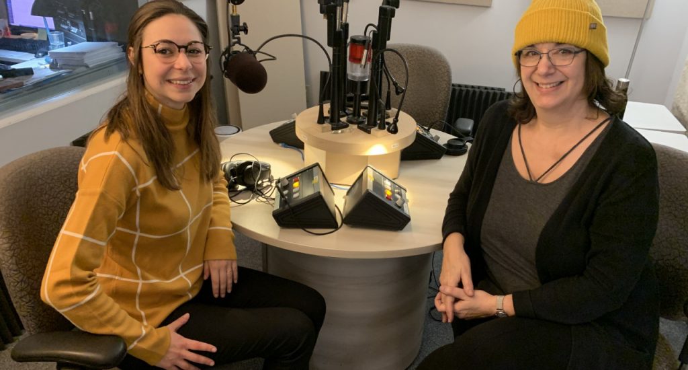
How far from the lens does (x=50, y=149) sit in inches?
48.6

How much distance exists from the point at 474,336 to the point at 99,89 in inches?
76.3

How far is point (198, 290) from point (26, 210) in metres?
0.47

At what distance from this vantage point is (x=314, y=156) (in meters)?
1.63

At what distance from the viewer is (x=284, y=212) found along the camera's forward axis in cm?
136

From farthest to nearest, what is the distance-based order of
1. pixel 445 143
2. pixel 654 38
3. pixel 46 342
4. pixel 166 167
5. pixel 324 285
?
pixel 654 38 > pixel 445 143 > pixel 324 285 > pixel 166 167 > pixel 46 342

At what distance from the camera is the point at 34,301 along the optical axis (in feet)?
3.54

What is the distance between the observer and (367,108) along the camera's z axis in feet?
5.84

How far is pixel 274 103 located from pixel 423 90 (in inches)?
51.1

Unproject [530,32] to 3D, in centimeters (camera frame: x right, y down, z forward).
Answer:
(45, -36, 117)

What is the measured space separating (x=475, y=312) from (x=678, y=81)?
2304 mm

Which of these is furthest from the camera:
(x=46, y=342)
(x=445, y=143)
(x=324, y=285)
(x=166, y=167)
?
(x=445, y=143)

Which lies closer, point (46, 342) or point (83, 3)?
point (46, 342)

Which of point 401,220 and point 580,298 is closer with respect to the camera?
point 580,298

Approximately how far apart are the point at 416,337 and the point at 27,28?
6.57 feet

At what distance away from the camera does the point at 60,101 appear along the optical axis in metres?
1.99

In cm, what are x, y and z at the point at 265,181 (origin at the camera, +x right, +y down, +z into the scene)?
(-26, -1, 163)

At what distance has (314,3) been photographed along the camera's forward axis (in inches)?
128

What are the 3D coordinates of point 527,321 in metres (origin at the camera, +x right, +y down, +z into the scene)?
(0.44, 0.32, 1.17)

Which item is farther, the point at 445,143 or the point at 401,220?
the point at 445,143

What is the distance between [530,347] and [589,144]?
0.50 m

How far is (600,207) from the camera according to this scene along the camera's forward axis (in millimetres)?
1123

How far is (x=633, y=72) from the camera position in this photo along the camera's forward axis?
118 inches
